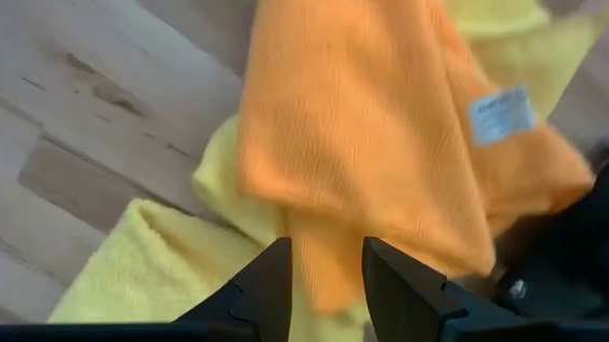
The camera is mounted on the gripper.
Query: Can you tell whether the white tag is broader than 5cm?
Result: No.
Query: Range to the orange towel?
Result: 15.4cm.
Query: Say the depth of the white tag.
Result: 16.5cm.
